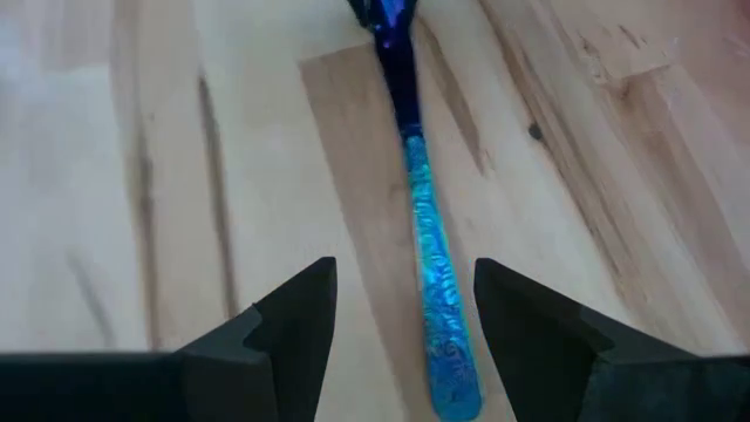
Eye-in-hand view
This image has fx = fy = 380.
The gap between the jaw tips and the blue utensil handle at column 436, row 294 is about 4.2 cm.
